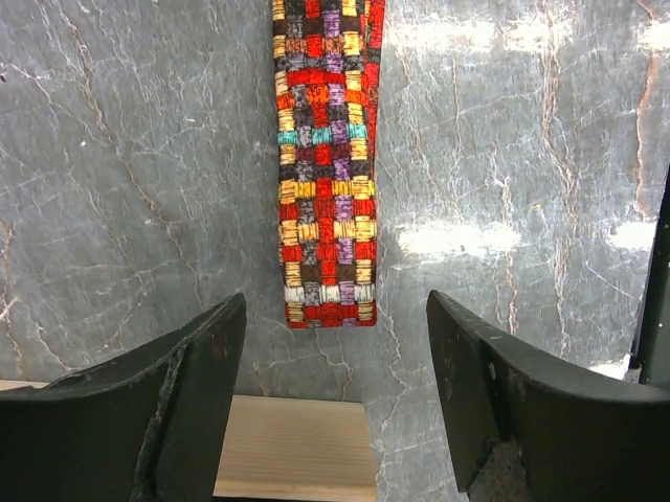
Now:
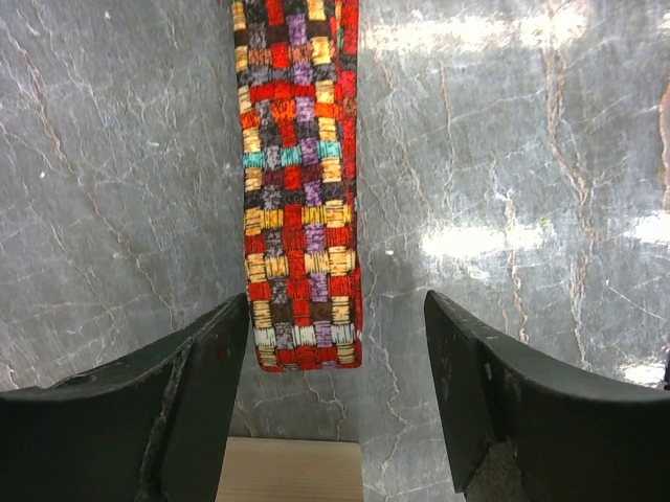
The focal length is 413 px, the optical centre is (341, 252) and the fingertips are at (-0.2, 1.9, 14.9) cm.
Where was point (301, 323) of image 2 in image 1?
[328, 283]
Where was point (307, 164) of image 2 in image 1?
[336, 143]
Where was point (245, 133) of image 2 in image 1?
[280, 113]
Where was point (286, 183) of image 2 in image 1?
[317, 159]
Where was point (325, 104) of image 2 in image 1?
[353, 91]
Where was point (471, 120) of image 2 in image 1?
[477, 113]
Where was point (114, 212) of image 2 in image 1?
[149, 182]
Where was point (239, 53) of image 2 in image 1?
[277, 41]
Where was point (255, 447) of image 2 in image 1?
[268, 406]
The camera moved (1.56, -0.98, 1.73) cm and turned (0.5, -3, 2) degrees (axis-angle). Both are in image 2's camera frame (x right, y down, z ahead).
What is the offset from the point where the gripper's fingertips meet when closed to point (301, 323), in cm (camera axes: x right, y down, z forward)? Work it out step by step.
Match in image 1: (328, 283)
Lens distortion: small
Without the rotation = (328, 283) rotated by (-0.5, 3, -2) degrees = (351, 287)
Disparity in x = 351 - 301 = 50 px
Pixels from centre = 351 - 341 = 10 px
Depth = (focal length * move right - pixels from centre * move ahead) / disparity = (413 * 1.56 - 10 * 1.73) / 50 = (644.28 - 17.3) / 50 = 626.98 / 50 = 12.5 cm
Right of the camera = (x - centre x) * depth / focal length = (301 - 341) * 12.5 / 413 = -1.2 cm
Down from the camera = (y - centre y) * depth / focal length = (323 - 252) * 12.5 / 413 = 2.1 cm
From the fingertips = (right, down, depth) - fingertips = (-1.2, 2.1, 12.5) - (-0.2, 1.9, 14.9) = (-1.0, 0.2, -2.4) cm
If I closed now, would that point be between the fingertips? maybe
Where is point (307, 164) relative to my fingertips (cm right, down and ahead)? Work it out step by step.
Match in image 1: (336, 143)
Lens distortion: small
Without the rotation = (336, 143) rotated by (-0.5, 3, -2) degrees = (354, 147)
Disparity in x = 354 - 307 = 47 px
Pixels from centre = 354 - 341 = 13 px
Depth = (focal length * move right - pixels from centre * move ahead) / disparity = (413 * 1.56 - 13 * 1.73) / 47 = (644.28 - 22.49) / 47 = 621.79 / 47 = 13.2 cm
Right of the camera = (x - centre x) * depth / focal length = (307 - 341) * 13.2 / 413 = -1.1 cm
Down from the camera = (y - centre y) * depth / focal length = (164 - 252) * 13.2 / 413 = -2.8 cm
From the fingertips = (right, down, depth) - fingertips = (-1.1, -2.8, 13.2) - (-0.2, 1.9, 14.9) = (-0.9, -4.7, -1.7) cm
If I closed now, would that point be between the fingertips? no
